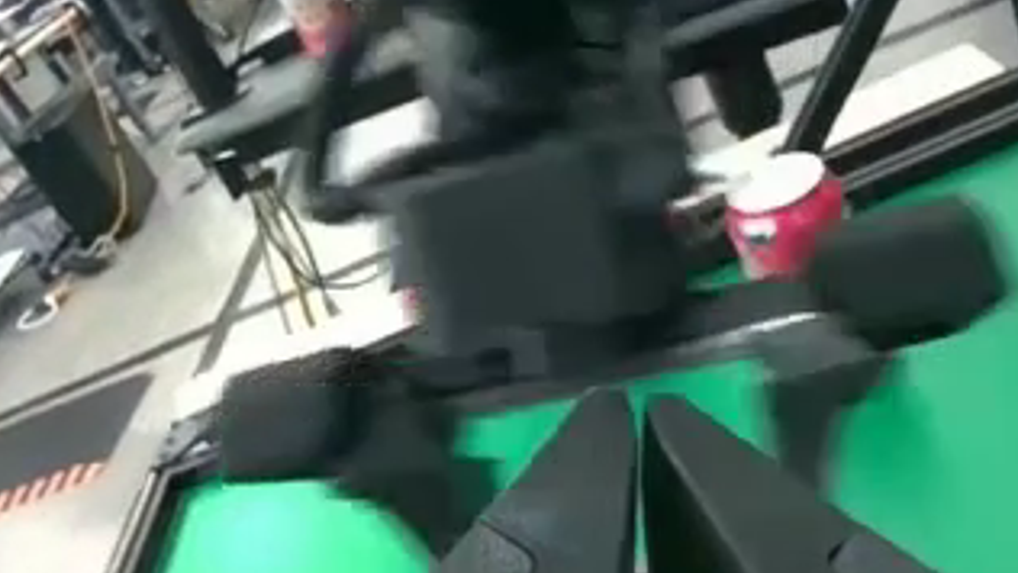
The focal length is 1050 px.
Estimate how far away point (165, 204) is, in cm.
449.7
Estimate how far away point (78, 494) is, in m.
2.69
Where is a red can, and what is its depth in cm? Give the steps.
Position in the image: (784, 201)
Edges: (742, 255), (827, 171)
Size in the image = sqrt((827 - 742)^2 + (255 - 171)^2) = 120 px
Actual size: about 6.3 cm
Distance from the camera = focal length * actual size / size in the image = 1050 * 6.3 / 120 = 55.1 cm
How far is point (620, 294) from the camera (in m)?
0.20
